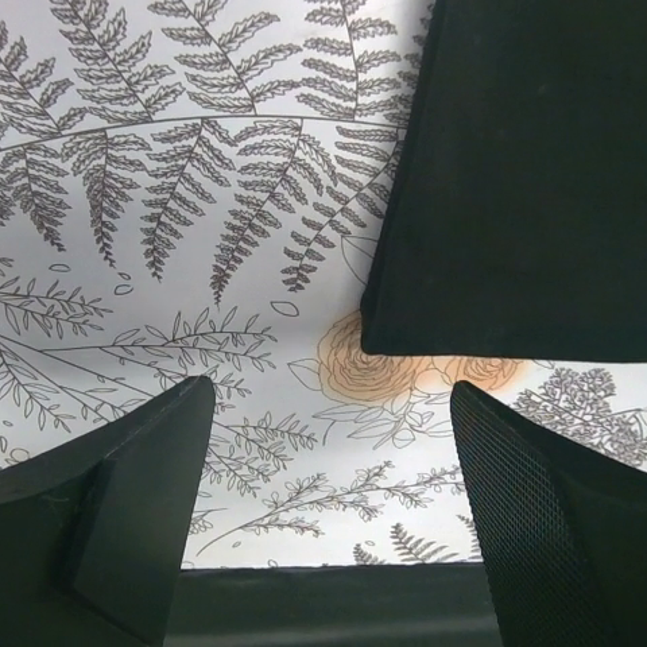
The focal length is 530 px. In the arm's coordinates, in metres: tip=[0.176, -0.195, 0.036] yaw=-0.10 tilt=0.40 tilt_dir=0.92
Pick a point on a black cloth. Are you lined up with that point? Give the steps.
Black cloth: at (580, 212)
Going straight down, the gripper lands at: (312, 347)
Error right in the picture ≈ 0.080 m
Error up in the picture ≈ 0.042 m
Picture right, in the arm's axes = (cos(yaw), sin(yaw)) = (cos(-0.10), sin(-0.10)) = (0.995, -0.100)
Picture up, in the arm's axes = (-sin(yaw), cos(yaw)) = (0.100, 0.995)
Move = error right * picture right + error up * picture up = 0.080 * (0.995, -0.100) + 0.042 * (0.100, 0.995) = (0.084, 0.034) m
Goal = tip + move = (0.176, -0.195) + (0.084, 0.034) = (0.260, -0.161) m
Length of the move = sqrt(0.084^2 + 0.034^2) = 0.091 m
Lined up (within 0.02 m)? 0.091 >= 0.02, so no
